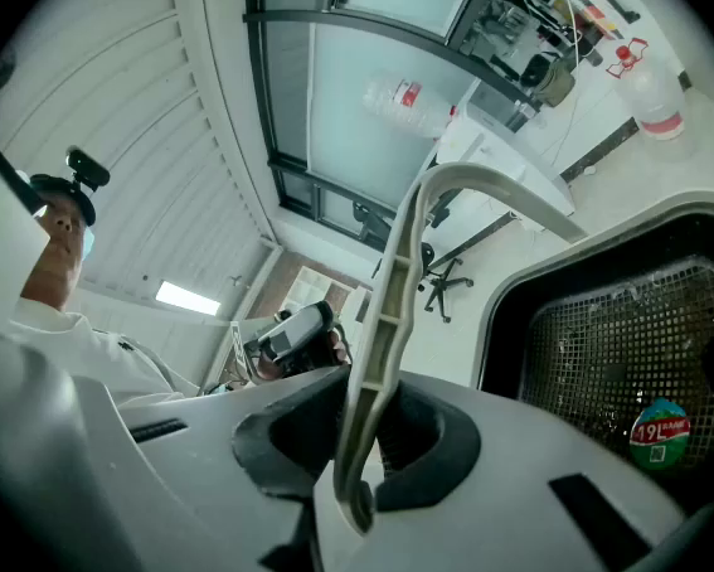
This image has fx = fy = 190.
**Question:** Is the surface at (207, 343) nearer to the point the photo was taken from than the surface at (514, 146)? True or false?
**Answer:** false

**Question:** How far is the handle seen at (394, 272) from me, looking through this camera?
**Answer:** The handle seen at (394, 272) lies at roughly 0.09 m from the camera.

**Question:** Compute the norm of the vector from the handle seen at (394, 272) to the surface at (223, 256).
**Answer:** A straight line from the handle seen at (394, 272) to the surface at (223, 256) would be 3.22 m long.

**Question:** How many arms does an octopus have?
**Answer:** An octopus has eight arms.

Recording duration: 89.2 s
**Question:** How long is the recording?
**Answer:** The recording is 89.2 s long.

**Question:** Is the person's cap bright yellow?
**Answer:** No, the person's cap is dark.

**Question:** Quick one: the surface at (346, 207) nearer the lens than the surface at (456, 294)? True or false?
**Answer:** false

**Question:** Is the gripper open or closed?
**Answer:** The gripper is closed around a pale handle.

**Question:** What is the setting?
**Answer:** It is an indoor room that looks like an office or workspace.

